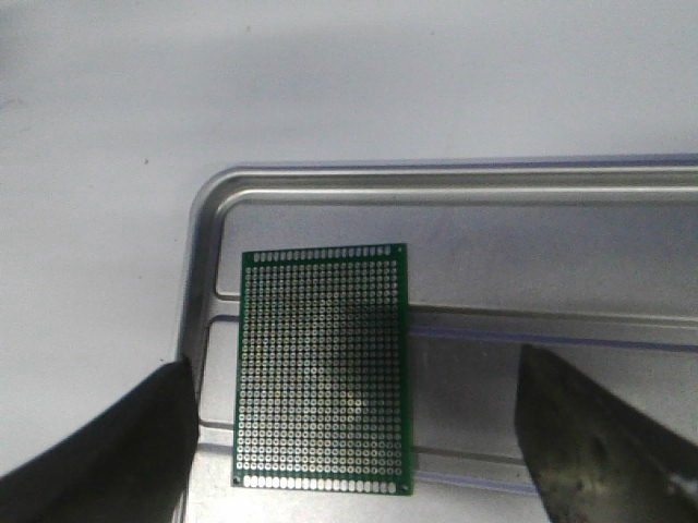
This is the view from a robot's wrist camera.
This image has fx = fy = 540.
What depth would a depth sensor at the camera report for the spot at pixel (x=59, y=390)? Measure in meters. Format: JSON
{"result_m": 0.209}

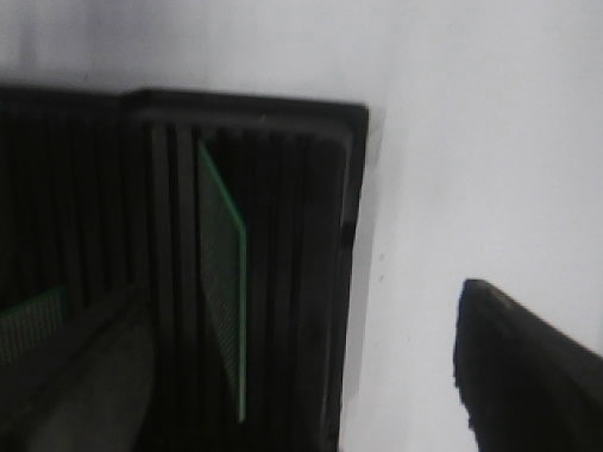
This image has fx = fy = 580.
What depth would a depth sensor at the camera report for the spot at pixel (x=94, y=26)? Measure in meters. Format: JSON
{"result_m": 0.230}

